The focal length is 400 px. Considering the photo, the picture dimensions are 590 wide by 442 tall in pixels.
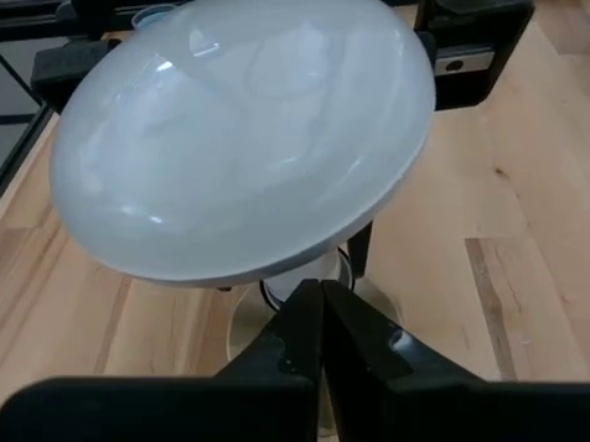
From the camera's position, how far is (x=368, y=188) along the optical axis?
0.09m

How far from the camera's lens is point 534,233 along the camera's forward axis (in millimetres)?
258

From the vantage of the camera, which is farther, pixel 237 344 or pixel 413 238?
pixel 413 238

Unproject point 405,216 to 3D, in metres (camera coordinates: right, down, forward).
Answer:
(0.076, -0.003, 0.276)

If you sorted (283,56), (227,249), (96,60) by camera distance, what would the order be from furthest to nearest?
1. (96,60)
2. (283,56)
3. (227,249)

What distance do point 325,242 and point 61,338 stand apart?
0.739 ft

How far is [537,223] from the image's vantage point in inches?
10.34

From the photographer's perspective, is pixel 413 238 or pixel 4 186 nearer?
pixel 413 238

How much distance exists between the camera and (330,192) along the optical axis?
0.305 ft

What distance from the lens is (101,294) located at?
0.855ft

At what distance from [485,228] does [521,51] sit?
0.724ft

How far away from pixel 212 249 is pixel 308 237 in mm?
22

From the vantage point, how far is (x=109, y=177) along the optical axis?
0.10 meters

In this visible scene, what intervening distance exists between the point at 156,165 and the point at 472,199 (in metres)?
0.24

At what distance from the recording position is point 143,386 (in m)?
0.03

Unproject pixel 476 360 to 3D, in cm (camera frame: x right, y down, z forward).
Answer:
(9.7, 7.5, 21.3)

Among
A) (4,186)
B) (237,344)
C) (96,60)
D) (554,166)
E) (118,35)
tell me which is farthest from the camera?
(118,35)

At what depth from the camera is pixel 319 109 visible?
10.2cm

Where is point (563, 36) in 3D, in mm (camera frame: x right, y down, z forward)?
(259, -178, 388)

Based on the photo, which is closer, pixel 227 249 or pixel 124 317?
pixel 227 249

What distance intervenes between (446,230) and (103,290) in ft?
0.76

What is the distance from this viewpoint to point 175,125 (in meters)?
0.11

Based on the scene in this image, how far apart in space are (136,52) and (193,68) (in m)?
0.03
